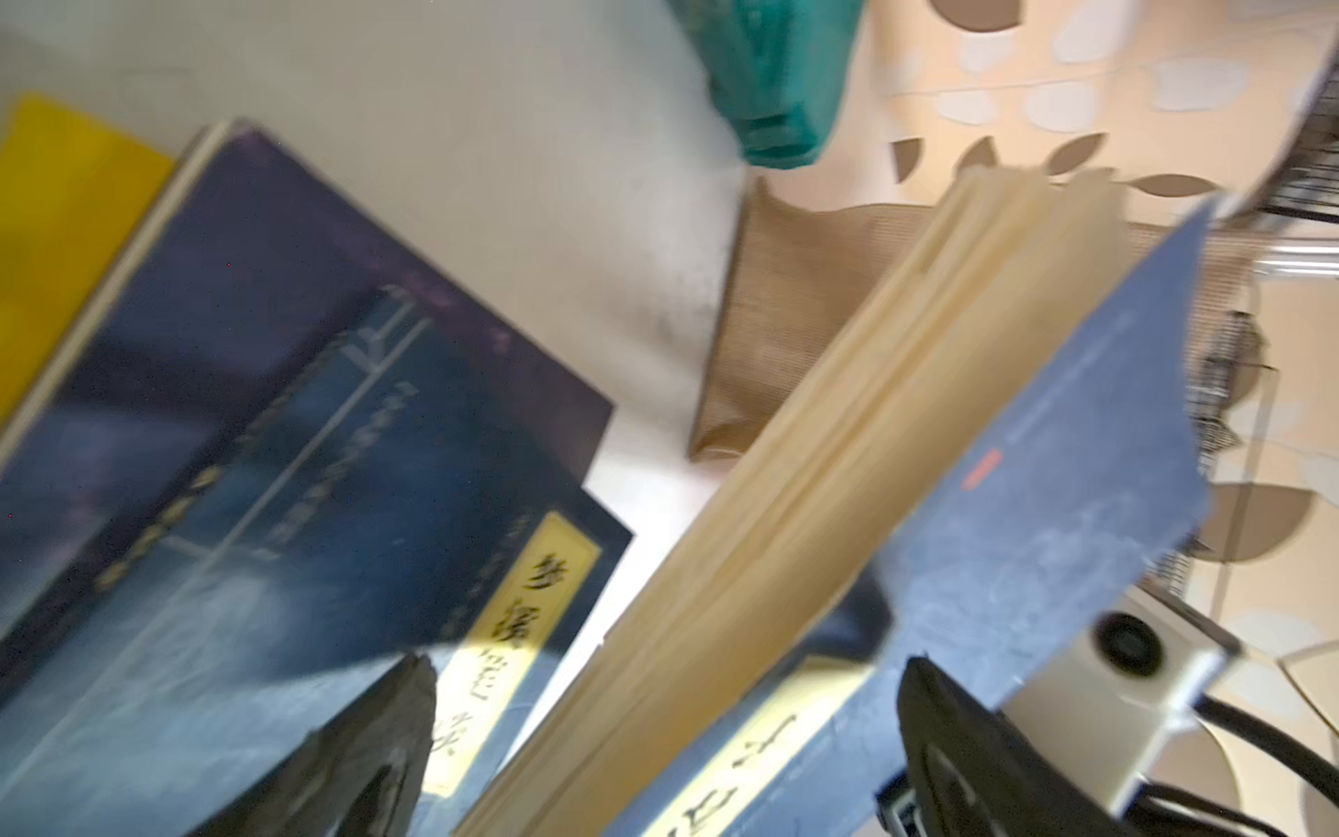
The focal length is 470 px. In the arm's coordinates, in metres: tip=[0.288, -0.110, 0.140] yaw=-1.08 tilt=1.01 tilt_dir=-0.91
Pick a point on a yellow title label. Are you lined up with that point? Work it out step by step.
Yellow title label: pixel (499, 649)
Going straight down, the gripper lands at: (423, 544)
Offset right in the image ≈ 0.018 m
Offset up in the image ≈ -0.049 m
Image right, in the arm's axes = (cos(yaw), sin(yaw)) = (cos(-1.08), sin(-1.08)) = (0.471, -0.882)
Image up, in the arm's axes = (-sin(yaw), cos(yaw)) = (0.882, 0.471)
Move = offset right × image right + offset up × image up = 0.018 × (0.471, -0.882) + (-0.049) × (0.882, 0.471) = (-0.035, -0.039) m
Target = tip + move = (0.288, -0.110) + (-0.035, -0.039) = (0.253, -0.149) m
Length of the move = √((-0.035)² + (-0.039)²) = 0.052 m
Lined up (within 0.02 m)? 0.052 ≥ 0.02, so no
